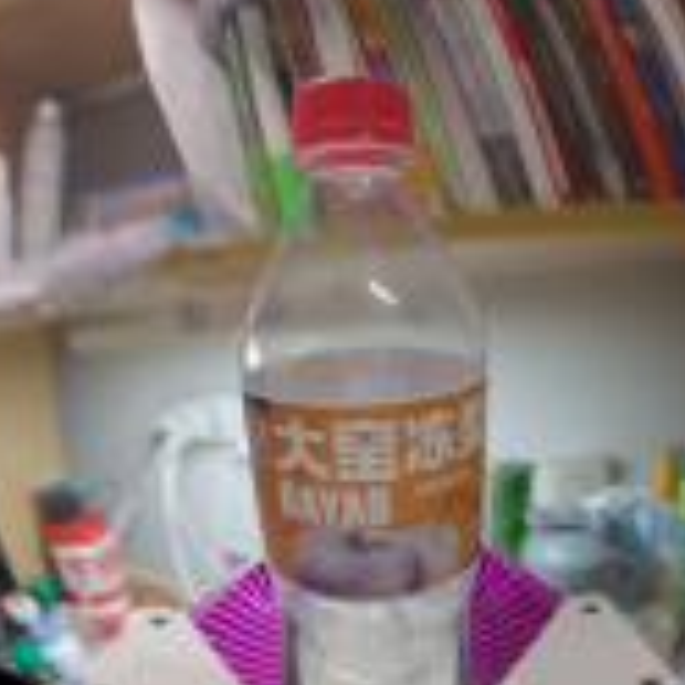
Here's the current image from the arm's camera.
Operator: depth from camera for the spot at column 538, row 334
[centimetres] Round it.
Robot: 63 centimetres
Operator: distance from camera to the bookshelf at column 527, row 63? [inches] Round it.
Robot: 12 inches
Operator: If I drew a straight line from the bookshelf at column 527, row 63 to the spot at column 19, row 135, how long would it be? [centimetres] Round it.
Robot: 64 centimetres
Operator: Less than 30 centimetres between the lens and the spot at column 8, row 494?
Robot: Nope
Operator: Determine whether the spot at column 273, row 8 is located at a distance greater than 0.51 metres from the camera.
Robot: Nope
